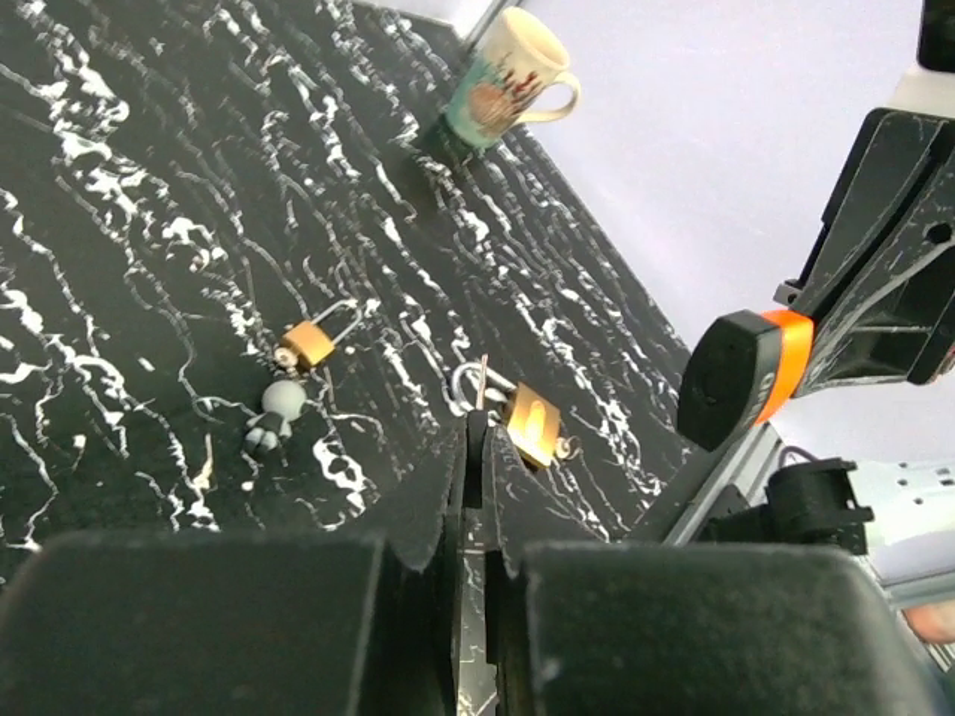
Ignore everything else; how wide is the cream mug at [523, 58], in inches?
5.3

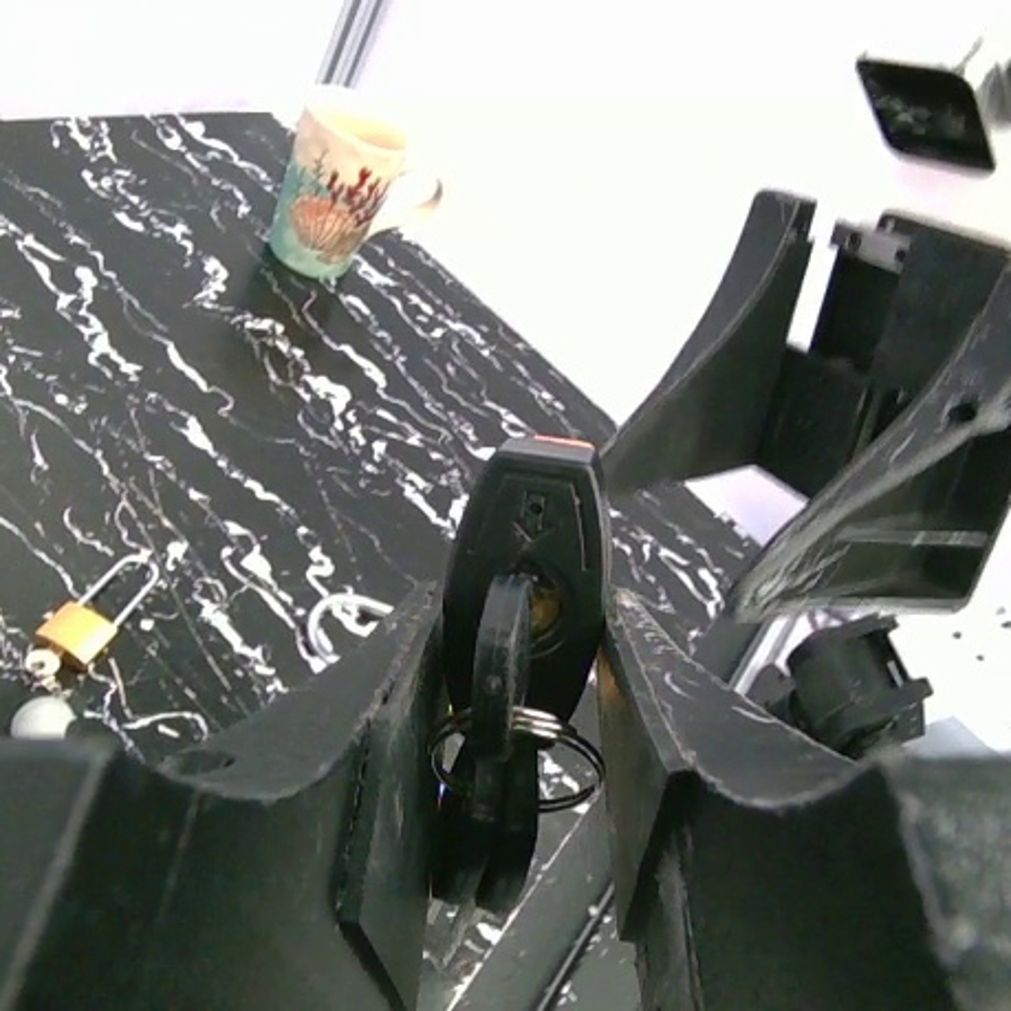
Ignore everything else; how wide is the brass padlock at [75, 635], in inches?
1.1

